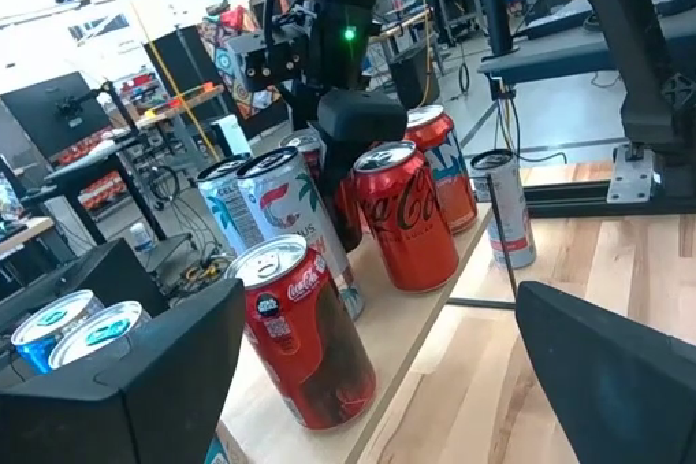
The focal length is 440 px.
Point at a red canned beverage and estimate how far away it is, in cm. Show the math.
Location: (302, 336)
Edge pixels: (262, 244), (341, 423)
Span in the image = √((341 − 262)² + (423 − 244)²) = 196 px
Physical span ≈ 12.6 cm
Distance = focal length × physical span / span in the image = 440 × 12.6 / 196 = 28.3 cm
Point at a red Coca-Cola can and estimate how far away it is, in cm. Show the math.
Location: (390, 170)
Edge pixels: (371, 228), (438, 207)
Span in the image = √((438 − 371)² + (228 − 207)²) = 70 px
Physical span ≈ 5.9 cm
Distance = focal length × physical span / span in the image = 440 × 5.9 / 70 = 37.1 cm
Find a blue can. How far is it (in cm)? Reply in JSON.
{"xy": [62, 315], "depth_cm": 28.1}
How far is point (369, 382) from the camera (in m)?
0.302
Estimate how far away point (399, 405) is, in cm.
47.9
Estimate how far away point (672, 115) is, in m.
0.506
